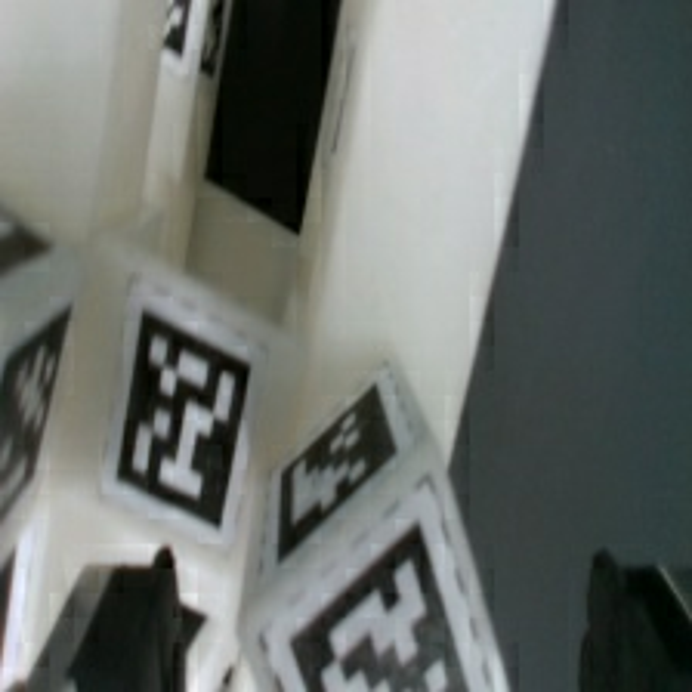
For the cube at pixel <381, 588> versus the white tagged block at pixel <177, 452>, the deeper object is the white tagged block.
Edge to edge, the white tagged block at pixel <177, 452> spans 2.3 centimeters.
